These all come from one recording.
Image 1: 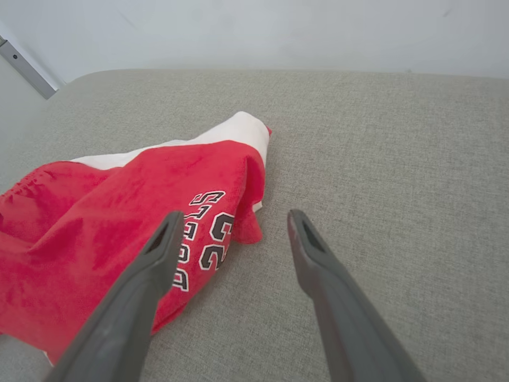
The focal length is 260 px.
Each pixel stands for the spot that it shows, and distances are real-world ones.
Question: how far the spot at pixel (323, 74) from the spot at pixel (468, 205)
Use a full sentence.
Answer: A straight line from the spot at pixel (323, 74) to the spot at pixel (468, 205) would be 189 millimeters long.

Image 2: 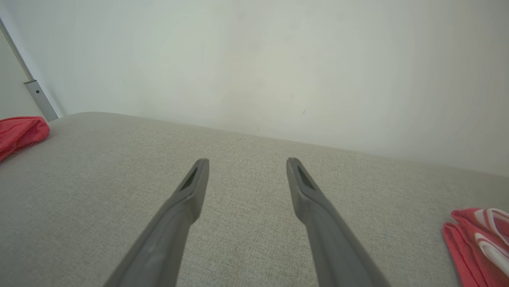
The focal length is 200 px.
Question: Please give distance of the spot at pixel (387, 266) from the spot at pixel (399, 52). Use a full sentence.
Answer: The distance of the spot at pixel (387, 266) from the spot at pixel (399, 52) is about 347 millimeters.

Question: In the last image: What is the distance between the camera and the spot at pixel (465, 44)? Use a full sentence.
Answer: The spot at pixel (465, 44) is at a depth of 296 millimeters.

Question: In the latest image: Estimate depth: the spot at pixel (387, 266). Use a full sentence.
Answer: The spot at pixel (387, 266) is at a depth of 161 millimeters.

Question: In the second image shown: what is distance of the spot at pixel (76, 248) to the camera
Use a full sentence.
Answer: The z-distance from the camera to the spot at pixel (76, 248) is 177 millimeters.

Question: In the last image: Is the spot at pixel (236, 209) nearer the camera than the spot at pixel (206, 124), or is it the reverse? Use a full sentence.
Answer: From the camera's viewpoint, the closer of the spot at pixel (236, 209) and the spot at pixel (206, 124) is the spot at pixel (236, 209).

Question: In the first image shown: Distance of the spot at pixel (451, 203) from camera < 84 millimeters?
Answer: No.

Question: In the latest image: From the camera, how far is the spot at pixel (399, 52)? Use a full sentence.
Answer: The spot at pixel (399, 52) lies at roughly 335 millimeters from the camera.

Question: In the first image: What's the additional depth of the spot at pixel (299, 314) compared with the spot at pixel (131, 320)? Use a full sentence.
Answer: Relative to the camera, the spot at pixel (299, 314) is deeper than the spot at pixel (131, 320) by 92 millimeters.

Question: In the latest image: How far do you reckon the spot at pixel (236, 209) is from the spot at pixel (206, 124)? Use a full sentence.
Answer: The segment joining the spot at pixel (236, 209) and the spot at pixel (206, 124) has a length of 398 millimeters.

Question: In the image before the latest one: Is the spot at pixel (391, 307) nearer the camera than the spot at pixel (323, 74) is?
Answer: Yes.

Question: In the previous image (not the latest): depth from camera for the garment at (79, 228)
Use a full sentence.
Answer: The distance between the lens and the garment at (79, 228) is 158 millimeters.

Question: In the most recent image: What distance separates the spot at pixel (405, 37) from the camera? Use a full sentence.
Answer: The distance from the camera to the spot at pixel (405, 37) is 321 millimeters.

